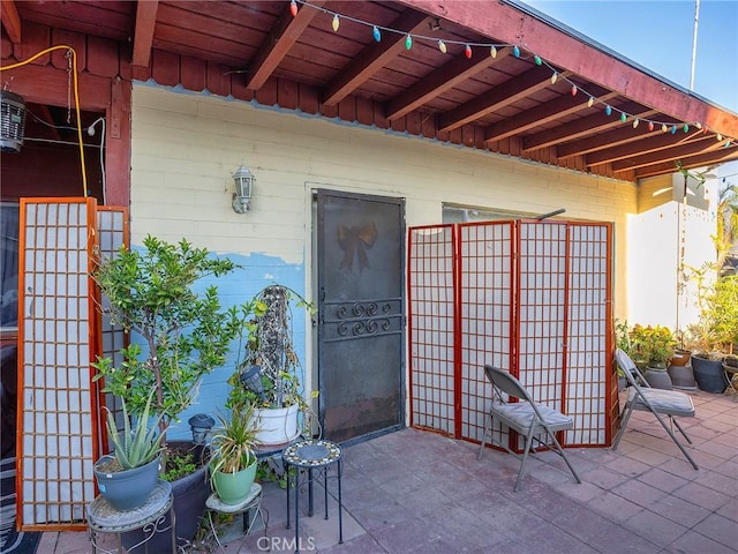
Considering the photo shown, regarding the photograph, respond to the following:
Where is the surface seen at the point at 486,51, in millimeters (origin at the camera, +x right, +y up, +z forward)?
(681, 1312, 2348)

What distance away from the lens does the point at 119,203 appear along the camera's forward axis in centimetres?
245

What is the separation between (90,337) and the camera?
2150 mm

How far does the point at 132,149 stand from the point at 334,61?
140 centimetres

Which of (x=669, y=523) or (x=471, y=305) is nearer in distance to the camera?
(x=669, y=523)

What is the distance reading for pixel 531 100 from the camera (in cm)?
328

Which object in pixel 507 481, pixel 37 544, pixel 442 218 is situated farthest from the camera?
pixel 442 218

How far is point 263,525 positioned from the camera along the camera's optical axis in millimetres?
2234

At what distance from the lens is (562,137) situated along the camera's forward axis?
3854mm

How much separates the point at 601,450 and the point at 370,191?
2781mm

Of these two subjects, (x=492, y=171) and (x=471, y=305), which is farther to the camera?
(x=492, y=171)

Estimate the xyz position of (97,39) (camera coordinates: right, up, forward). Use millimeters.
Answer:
(-1603, 1399, 2383)

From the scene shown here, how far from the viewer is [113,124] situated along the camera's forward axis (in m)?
2.44

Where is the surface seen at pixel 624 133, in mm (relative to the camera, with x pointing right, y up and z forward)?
(2420, 1361, 3824)

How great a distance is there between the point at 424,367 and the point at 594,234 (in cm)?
180

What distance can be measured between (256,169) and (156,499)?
2.06 metres

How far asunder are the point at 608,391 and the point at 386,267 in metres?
2.08

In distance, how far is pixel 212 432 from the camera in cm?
222

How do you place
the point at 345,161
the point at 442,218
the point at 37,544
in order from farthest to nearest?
the point at 442,218, the point at 345,161, the point at 37,544

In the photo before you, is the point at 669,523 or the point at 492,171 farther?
the point at 492,171

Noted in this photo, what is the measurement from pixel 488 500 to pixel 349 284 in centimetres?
177

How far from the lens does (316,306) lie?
3.14 metres

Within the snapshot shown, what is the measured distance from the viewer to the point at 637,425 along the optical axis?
3.67m
